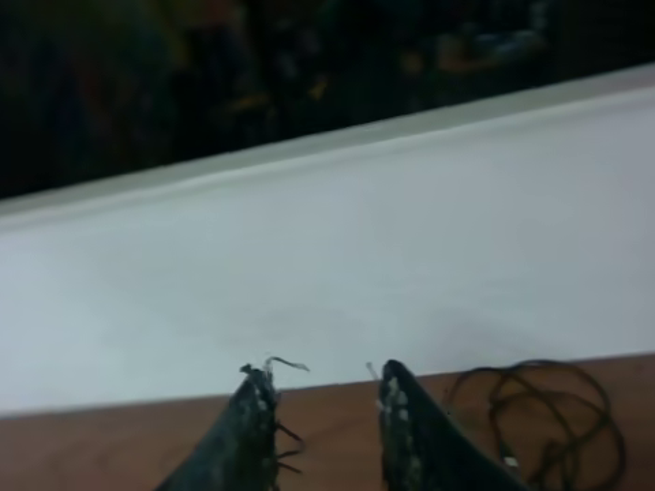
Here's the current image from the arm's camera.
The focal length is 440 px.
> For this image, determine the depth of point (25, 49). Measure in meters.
That's 1.022 m.
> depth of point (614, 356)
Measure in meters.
That's 0.626 m.
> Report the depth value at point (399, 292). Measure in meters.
0.591 m, roughly.
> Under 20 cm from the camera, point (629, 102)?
No
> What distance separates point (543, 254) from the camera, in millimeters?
Around 550 mm.
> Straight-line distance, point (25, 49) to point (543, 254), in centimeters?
119.5 cm or so.
